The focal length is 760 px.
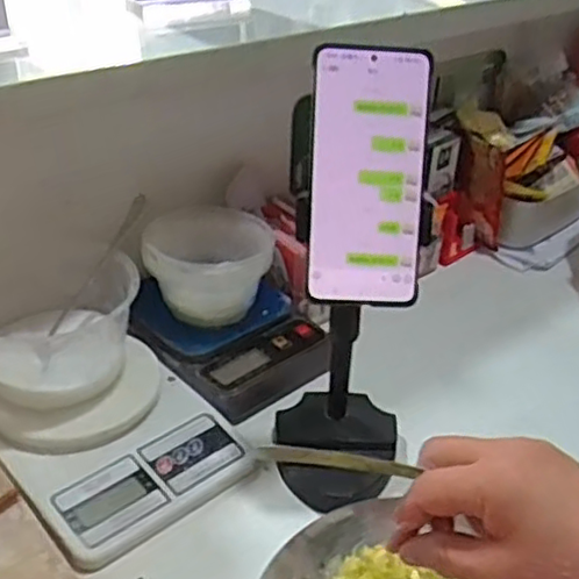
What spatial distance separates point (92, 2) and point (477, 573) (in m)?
0.54

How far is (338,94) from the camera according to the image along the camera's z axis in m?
0.48

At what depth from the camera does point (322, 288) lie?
0.50m

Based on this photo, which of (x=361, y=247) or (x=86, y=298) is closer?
(x=361, y=247)

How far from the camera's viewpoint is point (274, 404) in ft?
2.22

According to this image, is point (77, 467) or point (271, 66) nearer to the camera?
point (77, 467)

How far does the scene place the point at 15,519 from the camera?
553 millimetres

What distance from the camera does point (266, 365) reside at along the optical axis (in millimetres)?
701

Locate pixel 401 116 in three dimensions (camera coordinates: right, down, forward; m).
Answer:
(0.071, -0.108, 0.483)

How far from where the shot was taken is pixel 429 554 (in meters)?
0.36

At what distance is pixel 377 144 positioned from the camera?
0.49 metres

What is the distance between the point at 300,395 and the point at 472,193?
1.248ft

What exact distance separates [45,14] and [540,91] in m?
0.63

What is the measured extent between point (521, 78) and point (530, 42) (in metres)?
0.05

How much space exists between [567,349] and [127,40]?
0.58 meters

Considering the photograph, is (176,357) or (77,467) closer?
(77,467)

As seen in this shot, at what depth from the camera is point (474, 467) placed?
1.133 ft

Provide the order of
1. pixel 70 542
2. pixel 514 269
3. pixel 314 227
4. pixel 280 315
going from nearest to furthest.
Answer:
1. pixel 314 227
2. pixel 70 542
3. pixel 280 315
4. pixel 514 269

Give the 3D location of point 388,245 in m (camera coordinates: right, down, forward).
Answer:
(0.065, -0.028, 0.496)

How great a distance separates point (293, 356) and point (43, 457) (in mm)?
232

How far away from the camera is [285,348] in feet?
2.36

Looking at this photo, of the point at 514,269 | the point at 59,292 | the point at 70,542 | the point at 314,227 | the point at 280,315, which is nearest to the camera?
the point at 314,227

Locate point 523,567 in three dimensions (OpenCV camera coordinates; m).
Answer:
(0.104, 0.123, 0.325)
